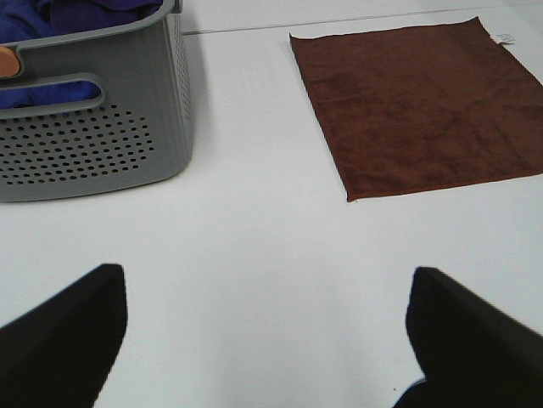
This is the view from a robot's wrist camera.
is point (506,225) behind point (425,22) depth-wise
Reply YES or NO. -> NO
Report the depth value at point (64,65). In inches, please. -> 13.0 inches
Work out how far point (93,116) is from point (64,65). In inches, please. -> 2.3 inches
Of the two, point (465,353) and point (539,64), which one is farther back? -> point (539,64)
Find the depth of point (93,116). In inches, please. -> 14.9 inches
